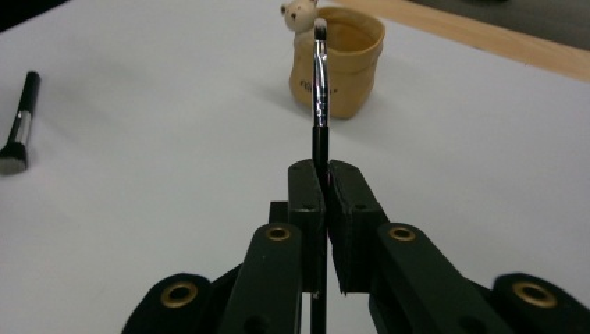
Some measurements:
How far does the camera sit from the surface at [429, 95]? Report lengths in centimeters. 31.5 cm from the camera.
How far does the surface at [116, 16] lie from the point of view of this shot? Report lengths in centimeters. The surface at [116, 16] sits about 43.3 cm away.
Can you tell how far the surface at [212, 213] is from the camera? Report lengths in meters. It's roughly 0.249 m from the lens.
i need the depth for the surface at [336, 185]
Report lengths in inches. Estimated at 3.6 in.
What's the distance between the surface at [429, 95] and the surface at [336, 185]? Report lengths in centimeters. My estimate is 27.0 cm.
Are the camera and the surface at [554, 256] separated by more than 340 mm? no
